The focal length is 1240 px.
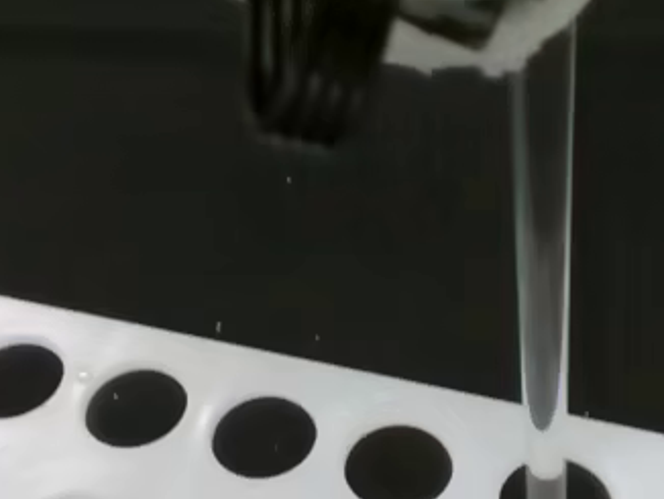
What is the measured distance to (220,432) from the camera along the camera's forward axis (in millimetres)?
257

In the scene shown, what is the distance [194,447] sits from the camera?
0.816 ft

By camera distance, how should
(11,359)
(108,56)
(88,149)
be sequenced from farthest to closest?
(108,56)
(88,149)
(11,359)

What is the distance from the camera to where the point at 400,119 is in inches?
17.44

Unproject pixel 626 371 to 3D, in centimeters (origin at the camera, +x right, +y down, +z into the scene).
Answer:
(8.6, 3.6, 36.3)

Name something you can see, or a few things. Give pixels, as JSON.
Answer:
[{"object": "clear glass rod", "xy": [542, 259]}]

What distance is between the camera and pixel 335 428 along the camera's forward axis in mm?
249

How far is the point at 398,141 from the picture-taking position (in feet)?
1.427

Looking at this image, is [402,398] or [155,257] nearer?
[402,398]

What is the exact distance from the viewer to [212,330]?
1.255 feet

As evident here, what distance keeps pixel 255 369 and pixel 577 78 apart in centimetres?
23.3

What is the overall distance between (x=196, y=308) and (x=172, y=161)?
68mm

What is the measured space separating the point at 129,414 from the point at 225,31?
9.35 inches

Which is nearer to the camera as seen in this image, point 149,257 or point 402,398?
point 402,398

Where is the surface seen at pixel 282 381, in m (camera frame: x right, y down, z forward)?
(-0.010, 0.028, 0.258)

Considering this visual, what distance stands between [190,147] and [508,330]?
0.135 meters

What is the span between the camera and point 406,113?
44.5cm

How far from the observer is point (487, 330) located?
37.6 cm
